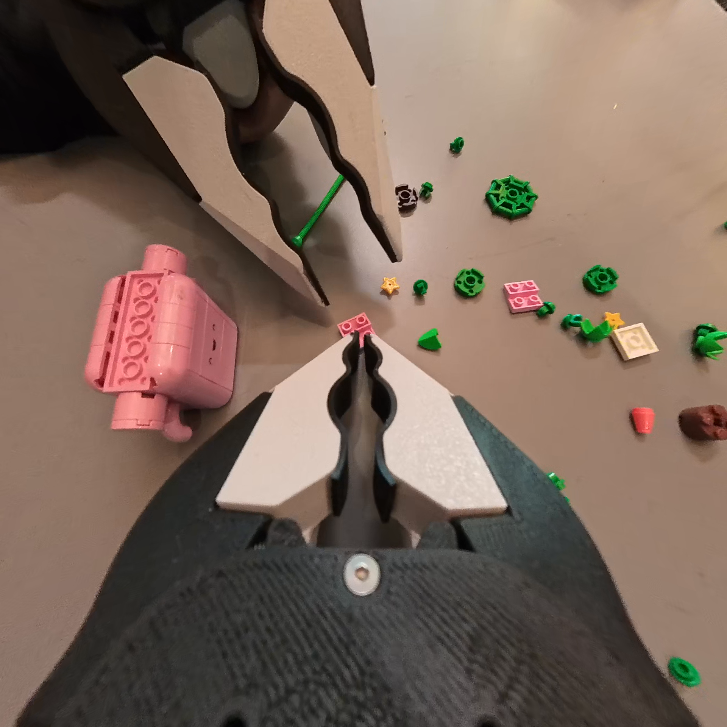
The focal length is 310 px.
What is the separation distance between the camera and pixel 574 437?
0.15 meters

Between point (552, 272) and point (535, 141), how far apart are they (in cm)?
9.8

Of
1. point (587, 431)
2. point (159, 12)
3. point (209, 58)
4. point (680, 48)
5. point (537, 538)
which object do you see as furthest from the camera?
point (680, 48)

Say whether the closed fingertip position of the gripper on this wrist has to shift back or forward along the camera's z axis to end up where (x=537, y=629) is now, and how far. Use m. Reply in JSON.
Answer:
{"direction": "back", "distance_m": 0.108}

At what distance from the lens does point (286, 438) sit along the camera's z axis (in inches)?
3.13

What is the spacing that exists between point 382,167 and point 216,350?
10.4 centimetres

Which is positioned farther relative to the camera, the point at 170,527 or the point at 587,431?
the point at 587,431

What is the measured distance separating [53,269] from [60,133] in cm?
10.7

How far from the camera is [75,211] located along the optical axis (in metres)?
0.18

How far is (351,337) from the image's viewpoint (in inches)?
5.01

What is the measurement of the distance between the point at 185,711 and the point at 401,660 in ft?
0.09

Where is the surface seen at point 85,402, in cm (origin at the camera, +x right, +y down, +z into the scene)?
(-13.9, 2.0, 15.2)

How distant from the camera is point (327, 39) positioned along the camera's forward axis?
0.10 m

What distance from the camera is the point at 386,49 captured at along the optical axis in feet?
0.74

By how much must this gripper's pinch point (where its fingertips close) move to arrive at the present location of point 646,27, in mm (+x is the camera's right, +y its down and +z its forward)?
(214, -240, 78)

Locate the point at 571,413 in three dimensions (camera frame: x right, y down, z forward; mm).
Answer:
(102, 24, 149)

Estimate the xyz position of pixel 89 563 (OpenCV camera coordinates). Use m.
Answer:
(-0.118, 0.086, 0.131)

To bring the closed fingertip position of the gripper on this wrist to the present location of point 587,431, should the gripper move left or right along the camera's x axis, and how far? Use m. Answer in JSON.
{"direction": "right", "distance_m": 0.107}

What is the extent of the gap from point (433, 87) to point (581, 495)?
0.27m

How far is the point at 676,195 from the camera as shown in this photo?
186 millimetres

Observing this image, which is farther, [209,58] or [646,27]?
[646,27]

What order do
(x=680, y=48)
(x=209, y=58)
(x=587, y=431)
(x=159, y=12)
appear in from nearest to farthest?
(x=159, y=12), (x=209, y=58), (x=587, y=431), (x=680, y=48)

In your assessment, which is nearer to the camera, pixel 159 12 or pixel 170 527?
pixel 170 527

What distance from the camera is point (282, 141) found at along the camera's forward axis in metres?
0.20

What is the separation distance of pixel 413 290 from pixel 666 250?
148mm

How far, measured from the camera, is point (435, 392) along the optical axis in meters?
0.10

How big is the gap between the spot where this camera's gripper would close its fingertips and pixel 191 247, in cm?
11.6
